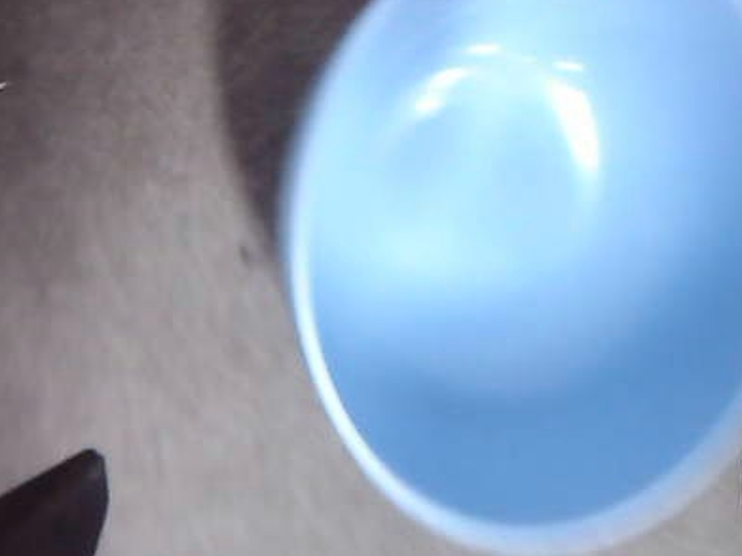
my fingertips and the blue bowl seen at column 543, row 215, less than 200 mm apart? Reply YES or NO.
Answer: YES
